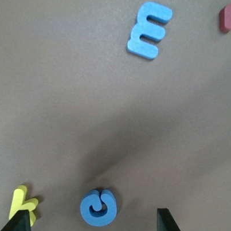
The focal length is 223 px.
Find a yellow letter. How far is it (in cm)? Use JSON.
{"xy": [22, 203], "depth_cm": 19.0}
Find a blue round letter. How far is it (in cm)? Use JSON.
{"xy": [98, 207], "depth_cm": 19.0}
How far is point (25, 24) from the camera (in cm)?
16.7
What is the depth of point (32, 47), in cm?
17.0
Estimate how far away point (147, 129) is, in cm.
18.3
